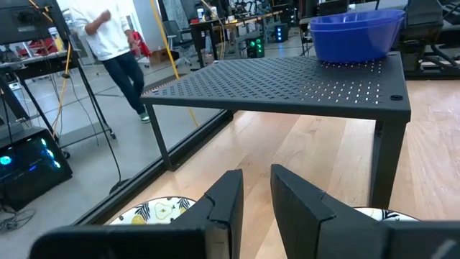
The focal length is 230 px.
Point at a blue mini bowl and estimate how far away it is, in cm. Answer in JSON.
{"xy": [356, 32], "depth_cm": 26.1}
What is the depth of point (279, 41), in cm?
375.8
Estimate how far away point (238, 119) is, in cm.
54.7
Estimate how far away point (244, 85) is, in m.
0.30
